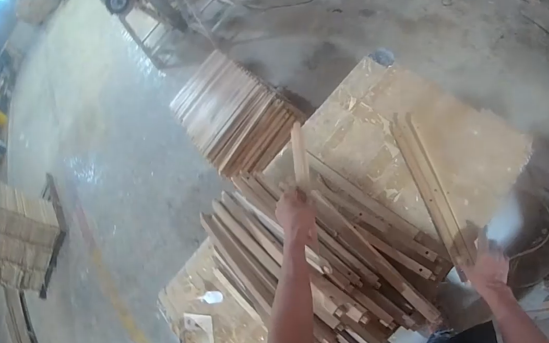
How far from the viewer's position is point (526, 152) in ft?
2.001

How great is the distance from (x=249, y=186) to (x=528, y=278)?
1.287 metres

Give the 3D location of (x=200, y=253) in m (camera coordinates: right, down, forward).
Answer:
(-0.236, 0.256, 0.967)

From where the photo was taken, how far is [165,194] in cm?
217.7

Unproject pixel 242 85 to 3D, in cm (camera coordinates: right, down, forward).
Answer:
(-16.3, -41.5, 154.2)

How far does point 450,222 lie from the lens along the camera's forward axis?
2.154ft

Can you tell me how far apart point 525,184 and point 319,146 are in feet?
3.460

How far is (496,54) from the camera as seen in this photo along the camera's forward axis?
1.387 metres

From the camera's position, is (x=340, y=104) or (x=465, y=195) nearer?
(x=465, y=195)

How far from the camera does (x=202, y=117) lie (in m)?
1.638

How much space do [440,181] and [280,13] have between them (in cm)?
201.0

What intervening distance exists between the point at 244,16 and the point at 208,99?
1.159 metres

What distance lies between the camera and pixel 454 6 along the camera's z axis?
5.311 ft

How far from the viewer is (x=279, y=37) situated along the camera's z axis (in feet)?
7.073

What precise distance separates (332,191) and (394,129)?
230 mm

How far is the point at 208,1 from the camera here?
2684mm

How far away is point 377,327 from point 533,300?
101.7 centimetres

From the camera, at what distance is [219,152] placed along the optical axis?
1.562m

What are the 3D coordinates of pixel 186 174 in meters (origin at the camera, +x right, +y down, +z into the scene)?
(-0.601, 0.029, 2.126)
